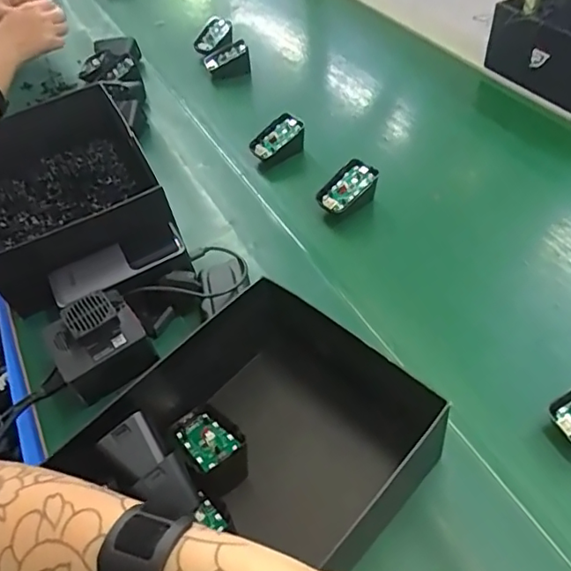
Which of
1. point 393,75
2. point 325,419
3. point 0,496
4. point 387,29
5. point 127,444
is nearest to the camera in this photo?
point 0,496

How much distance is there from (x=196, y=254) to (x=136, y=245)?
6.6cm

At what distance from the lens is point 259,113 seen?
89.0 cm

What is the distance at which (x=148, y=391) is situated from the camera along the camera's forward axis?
0.42m

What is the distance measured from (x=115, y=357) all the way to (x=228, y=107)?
540 millimetres

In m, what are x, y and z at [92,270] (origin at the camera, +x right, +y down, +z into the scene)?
(-0.186, -0.014, 0.533)

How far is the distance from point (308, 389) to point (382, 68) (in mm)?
1144

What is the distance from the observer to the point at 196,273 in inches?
22.22

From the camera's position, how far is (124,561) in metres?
0.25

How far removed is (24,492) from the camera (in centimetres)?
28.3

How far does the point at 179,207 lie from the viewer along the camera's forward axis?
0.66 meters

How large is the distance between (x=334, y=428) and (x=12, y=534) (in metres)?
0.24

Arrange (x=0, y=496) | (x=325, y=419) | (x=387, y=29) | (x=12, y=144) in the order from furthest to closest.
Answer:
(x=387, y=29), (x=12, y=144), (x=325, y=419), (x=0, y=496)

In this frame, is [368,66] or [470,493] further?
[368,66]

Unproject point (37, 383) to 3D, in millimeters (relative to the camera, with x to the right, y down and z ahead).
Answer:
(-226, 89, 503)

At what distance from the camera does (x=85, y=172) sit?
0.67 meters

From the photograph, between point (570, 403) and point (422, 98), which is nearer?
point (570, 403)

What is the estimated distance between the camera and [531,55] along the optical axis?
28.73 inches

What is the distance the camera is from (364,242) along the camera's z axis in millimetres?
612

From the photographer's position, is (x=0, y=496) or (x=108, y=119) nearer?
(x=0, y=496)

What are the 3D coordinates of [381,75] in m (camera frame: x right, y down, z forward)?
(0.245, -0.533, 1.401)

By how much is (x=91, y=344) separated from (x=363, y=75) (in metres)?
1.13

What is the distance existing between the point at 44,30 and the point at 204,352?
27.96 inches
